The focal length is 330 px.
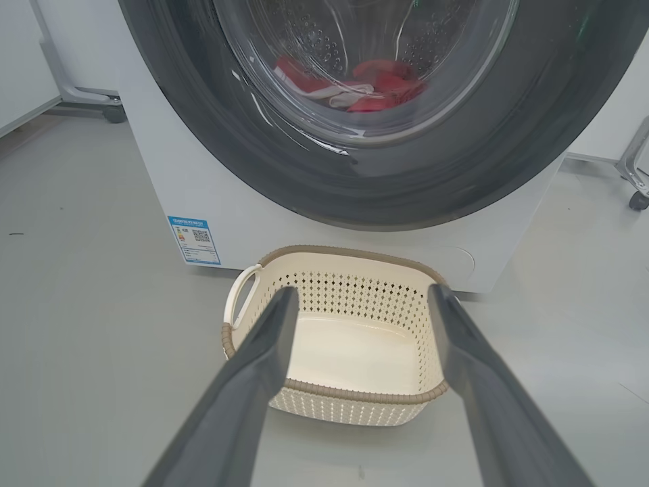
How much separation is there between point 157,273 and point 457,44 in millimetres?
637

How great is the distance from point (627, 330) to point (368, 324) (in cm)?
53.2

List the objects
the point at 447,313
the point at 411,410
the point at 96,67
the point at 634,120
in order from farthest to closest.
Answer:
the point at 96,67 → the point at 634,120 → the point at 411,410 → the point at 447,313

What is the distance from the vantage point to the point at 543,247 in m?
0.77

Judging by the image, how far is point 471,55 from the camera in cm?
36.4

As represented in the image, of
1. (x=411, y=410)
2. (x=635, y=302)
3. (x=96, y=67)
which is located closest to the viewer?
(x=411, y=410)

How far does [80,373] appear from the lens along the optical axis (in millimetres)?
516

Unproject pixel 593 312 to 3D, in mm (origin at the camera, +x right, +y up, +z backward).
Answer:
(557, -143, -614)

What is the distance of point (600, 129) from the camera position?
0.94 metres

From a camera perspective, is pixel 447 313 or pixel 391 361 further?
pixel 391 361

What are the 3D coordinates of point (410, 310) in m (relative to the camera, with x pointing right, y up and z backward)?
(0.146, -0.115, -0.540)

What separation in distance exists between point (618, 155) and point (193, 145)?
126.6 cm

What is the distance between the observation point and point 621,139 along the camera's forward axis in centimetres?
94.7

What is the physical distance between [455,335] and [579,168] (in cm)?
139.5

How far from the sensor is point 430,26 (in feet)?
1.28

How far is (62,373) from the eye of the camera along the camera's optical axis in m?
0.52

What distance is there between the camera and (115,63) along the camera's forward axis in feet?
1.37

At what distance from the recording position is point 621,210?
3.004ft

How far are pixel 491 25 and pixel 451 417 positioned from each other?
1.675 ft

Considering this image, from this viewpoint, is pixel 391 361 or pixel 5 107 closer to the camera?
pixel 391 361

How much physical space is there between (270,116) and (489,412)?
42.2cm

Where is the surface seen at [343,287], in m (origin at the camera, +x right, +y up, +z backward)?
(0.033, -0.076, -0.555)

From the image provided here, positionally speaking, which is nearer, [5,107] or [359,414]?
[359,414]
